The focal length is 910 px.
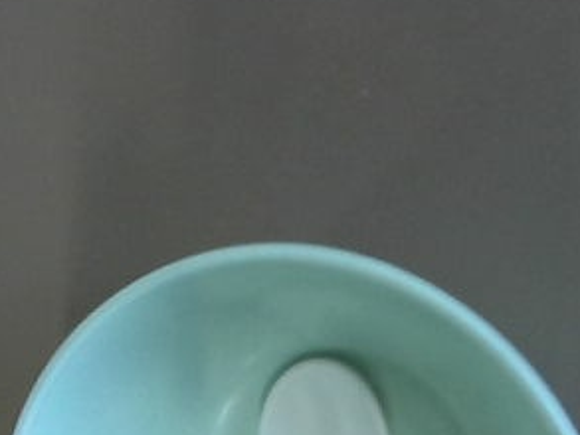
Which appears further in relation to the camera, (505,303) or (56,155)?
(56,155)

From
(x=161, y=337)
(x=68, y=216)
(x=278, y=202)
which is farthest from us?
(x=68, y=216)

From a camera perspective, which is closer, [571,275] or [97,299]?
[571,275]

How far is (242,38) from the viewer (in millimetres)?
245

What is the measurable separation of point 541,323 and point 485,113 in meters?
0.053

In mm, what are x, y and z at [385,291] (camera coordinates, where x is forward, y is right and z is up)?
(183, 19, -15)

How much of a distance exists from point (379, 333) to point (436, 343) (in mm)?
17

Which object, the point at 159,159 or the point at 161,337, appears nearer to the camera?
the point at 161,337

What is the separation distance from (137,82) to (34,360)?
0.087 meters

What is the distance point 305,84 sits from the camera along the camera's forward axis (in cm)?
23.9

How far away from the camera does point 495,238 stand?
0.223 metres

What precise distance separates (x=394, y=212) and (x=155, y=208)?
2.68 inches

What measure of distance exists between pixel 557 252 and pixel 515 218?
1.3 centimetres

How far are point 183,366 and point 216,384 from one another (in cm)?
1.2

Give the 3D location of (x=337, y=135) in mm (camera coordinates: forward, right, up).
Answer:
(236, 12, 21)

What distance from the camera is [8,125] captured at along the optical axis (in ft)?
0.888

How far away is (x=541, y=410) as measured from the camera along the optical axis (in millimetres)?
179

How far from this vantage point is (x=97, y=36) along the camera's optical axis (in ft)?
0.853

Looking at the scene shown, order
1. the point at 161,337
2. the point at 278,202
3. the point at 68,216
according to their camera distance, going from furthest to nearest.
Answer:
the point at 68,216, the point at 278,202, the point at 161,337

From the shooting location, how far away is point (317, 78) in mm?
238

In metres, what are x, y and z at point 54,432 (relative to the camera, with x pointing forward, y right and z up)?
(0.206, -0.053, -0.048)

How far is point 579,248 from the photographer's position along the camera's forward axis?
0.216 meters

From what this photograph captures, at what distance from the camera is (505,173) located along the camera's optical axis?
222mm
